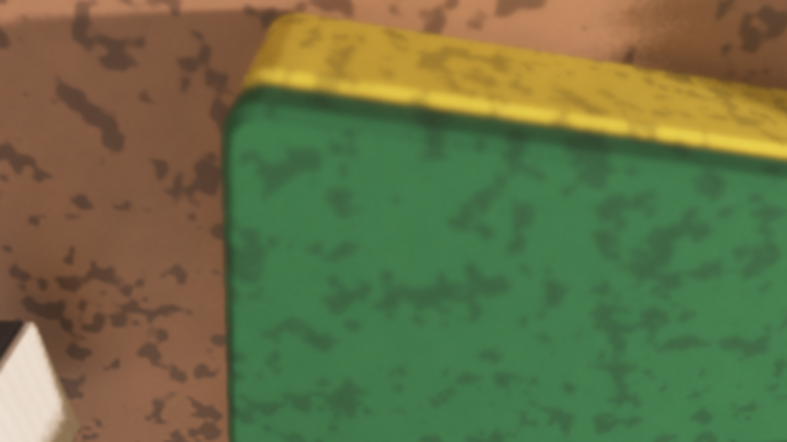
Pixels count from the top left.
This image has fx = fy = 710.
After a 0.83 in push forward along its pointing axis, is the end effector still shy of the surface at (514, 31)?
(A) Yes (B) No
B
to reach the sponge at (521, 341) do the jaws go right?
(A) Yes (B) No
A
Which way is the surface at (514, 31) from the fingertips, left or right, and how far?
0.5 in to the right
